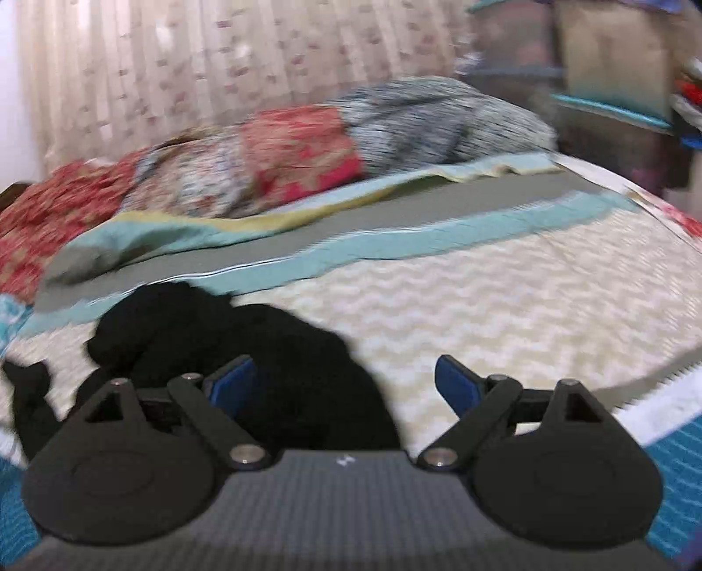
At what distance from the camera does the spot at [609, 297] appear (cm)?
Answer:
Maybe 24.7 centimeters.
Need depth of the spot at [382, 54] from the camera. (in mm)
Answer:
The depth is 1104 millimeters.
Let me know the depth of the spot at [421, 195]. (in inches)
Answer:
It's about 23.0 inches away.
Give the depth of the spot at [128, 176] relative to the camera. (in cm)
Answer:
About 86.9 centimeters.
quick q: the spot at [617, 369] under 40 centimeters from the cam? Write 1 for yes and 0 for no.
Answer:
1
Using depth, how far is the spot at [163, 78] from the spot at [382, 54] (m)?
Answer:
I'd say 0.920 meters.
